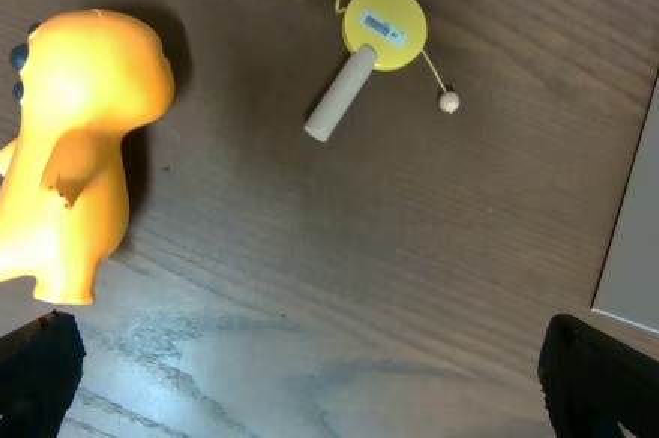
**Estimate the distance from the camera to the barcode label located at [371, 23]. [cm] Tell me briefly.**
About 28.0 cm.

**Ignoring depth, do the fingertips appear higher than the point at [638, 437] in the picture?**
Yes.

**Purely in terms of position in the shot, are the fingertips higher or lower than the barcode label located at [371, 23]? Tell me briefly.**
In the shot, the fingertips appear lower than the barcode label located at [371, 23].

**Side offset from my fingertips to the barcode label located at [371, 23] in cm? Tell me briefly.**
Around 3.9 cm to the right.

